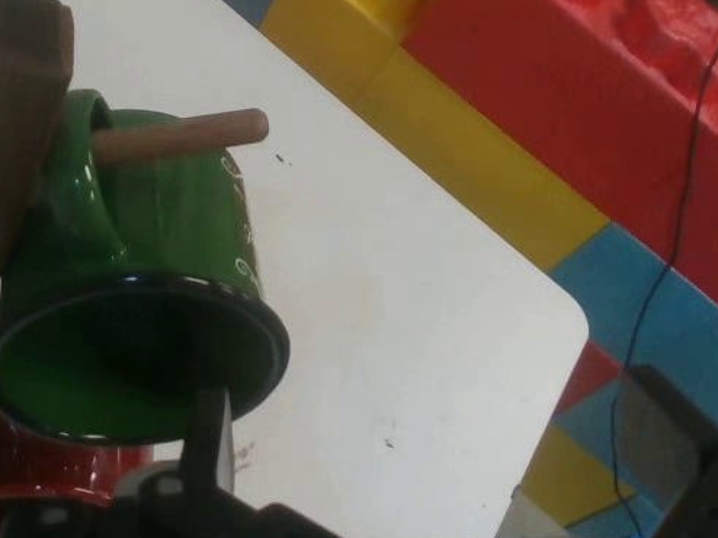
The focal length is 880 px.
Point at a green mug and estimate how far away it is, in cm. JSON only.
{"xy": [134, 308], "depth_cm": 29.7}
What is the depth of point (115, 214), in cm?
23.8
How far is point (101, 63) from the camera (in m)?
0.631
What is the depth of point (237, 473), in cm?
50.7
